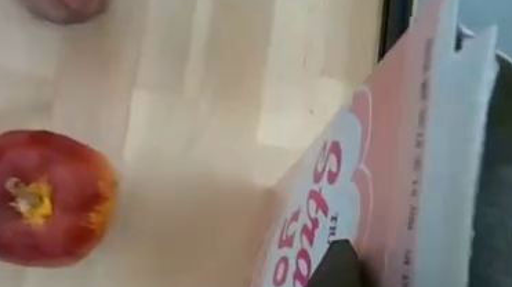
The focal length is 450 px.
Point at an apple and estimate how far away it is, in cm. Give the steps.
Pixel: (36, 186)
Edges: (18, 264), (51, 133)
Apparent span = √((51 − 18)² + (264 − 133)²) = 135 px
Physical span ≈ 7.0 cm
Distance = focal length × physical span ÷ apparent span = 450 × 7.0 ÷ 135 = 23.3 cm
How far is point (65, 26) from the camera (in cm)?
30.2
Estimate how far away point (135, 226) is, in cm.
31.2
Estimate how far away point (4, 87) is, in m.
0.285
